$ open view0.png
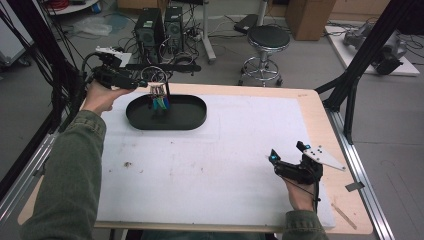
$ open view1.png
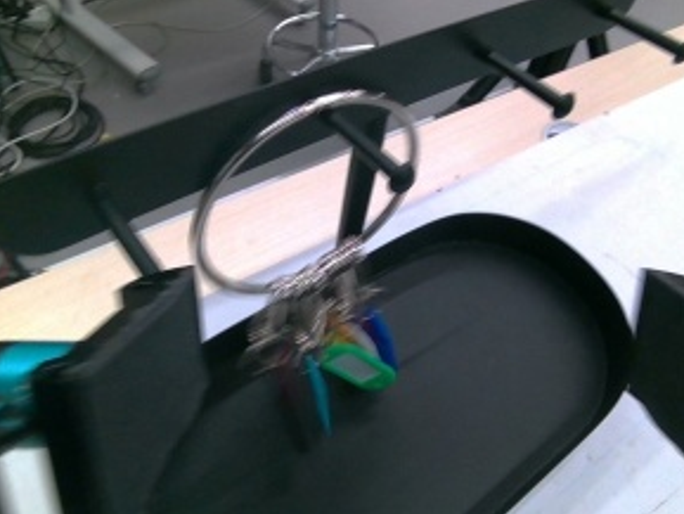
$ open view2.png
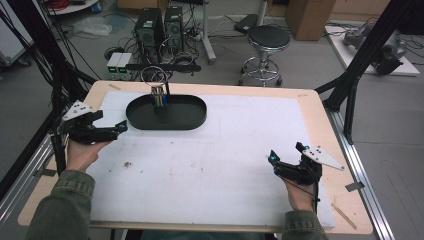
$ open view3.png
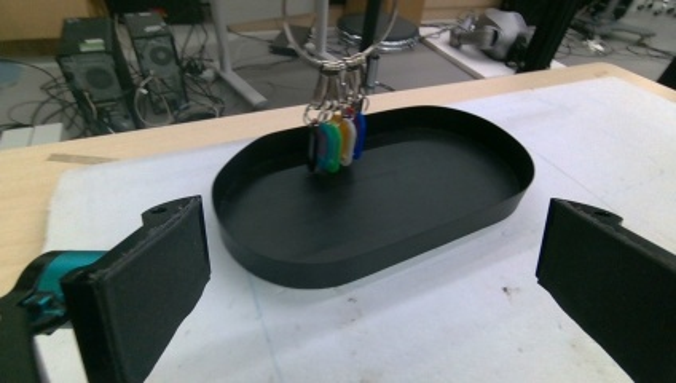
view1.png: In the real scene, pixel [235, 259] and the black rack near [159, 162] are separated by 23.1 centimeters, point to point.
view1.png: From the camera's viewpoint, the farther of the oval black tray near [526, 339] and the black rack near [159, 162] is the oval black tray.
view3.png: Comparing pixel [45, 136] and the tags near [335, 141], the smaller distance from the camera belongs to the tags near [335, 141].
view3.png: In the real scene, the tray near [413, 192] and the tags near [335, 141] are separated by 9.0 centimeters, point to point.
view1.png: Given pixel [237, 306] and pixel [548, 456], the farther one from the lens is pixel [237, 306].
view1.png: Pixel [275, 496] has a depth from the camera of 25.7 centimeters.
